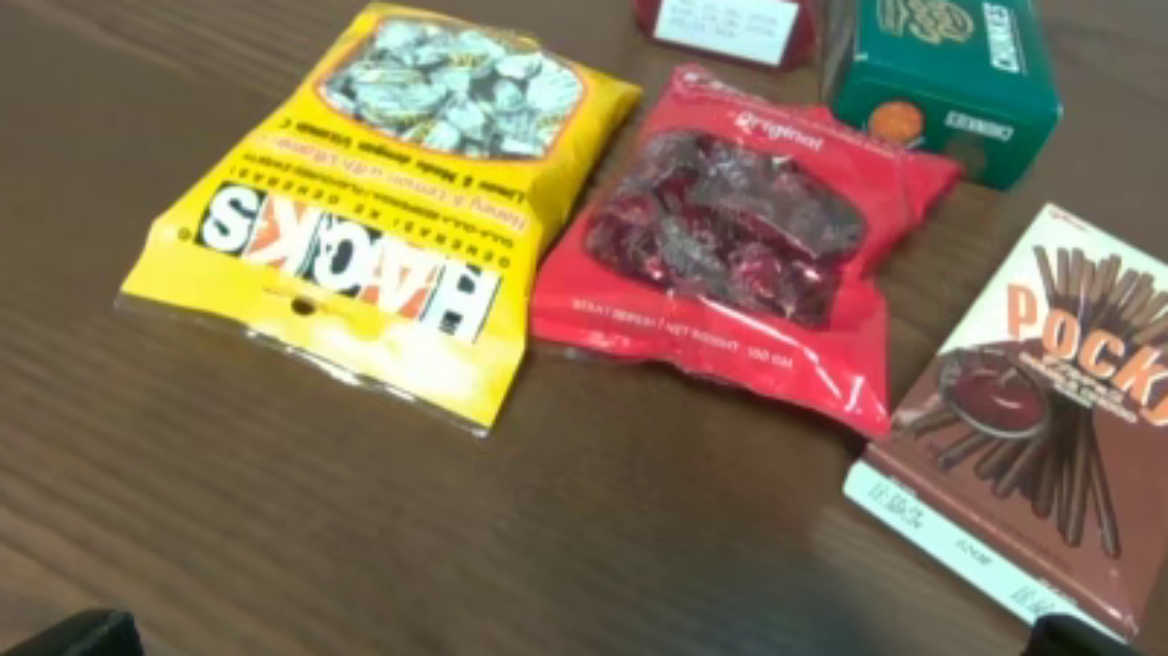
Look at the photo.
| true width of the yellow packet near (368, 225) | 10 cm |
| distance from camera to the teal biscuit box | 35 cm |
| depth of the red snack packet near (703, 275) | 27 cm |
